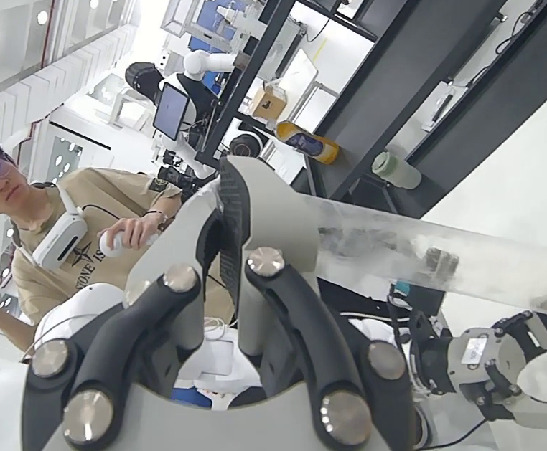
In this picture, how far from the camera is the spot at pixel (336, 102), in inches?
39.1

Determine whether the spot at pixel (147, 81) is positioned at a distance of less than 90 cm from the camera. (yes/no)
no

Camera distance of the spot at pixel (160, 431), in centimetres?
6.1

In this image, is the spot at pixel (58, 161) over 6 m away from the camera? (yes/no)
no

